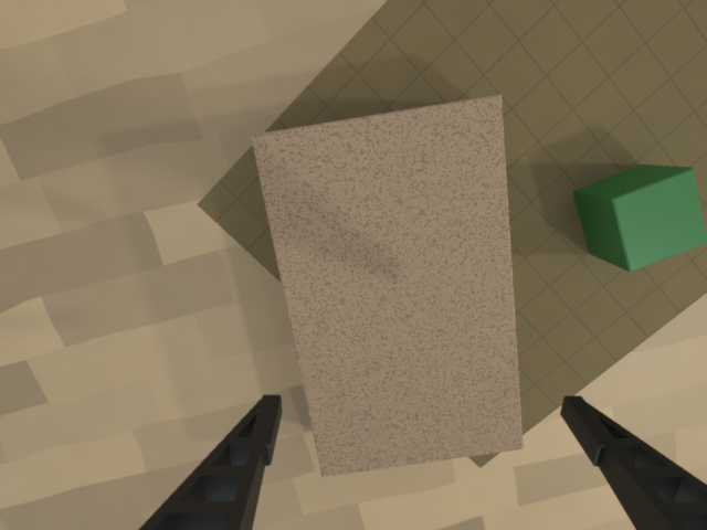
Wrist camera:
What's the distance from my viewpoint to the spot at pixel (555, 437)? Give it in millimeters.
258 millimeters.
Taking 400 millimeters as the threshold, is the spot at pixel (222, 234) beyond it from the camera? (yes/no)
No.
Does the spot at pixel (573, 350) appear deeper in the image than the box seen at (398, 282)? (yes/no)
Yes.
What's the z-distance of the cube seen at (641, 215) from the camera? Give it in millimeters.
188 millimeters.
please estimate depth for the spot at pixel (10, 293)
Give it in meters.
0.231 meters.
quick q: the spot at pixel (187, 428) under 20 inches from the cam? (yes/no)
Yes.
